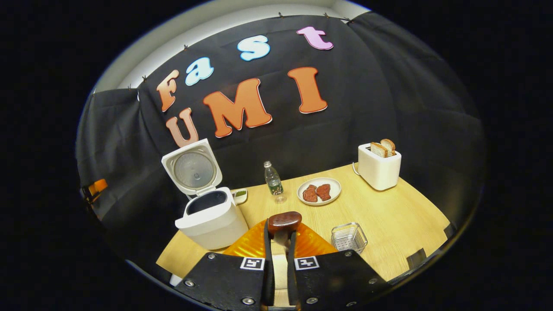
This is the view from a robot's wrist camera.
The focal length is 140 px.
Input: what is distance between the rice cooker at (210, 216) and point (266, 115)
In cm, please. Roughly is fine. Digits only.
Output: 65
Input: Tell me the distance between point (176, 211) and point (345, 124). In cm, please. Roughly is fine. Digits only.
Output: 149
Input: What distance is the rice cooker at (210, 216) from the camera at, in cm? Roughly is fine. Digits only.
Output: 32
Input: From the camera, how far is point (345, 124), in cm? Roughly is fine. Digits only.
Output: 75
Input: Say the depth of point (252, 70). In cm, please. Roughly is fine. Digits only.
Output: 64
